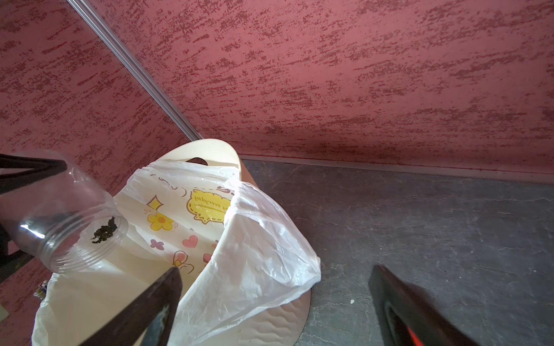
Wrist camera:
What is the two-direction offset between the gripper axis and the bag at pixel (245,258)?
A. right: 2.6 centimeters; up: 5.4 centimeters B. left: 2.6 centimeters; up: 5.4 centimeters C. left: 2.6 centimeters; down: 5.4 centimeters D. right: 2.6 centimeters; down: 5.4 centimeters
C
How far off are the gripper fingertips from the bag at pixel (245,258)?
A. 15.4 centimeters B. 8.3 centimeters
B
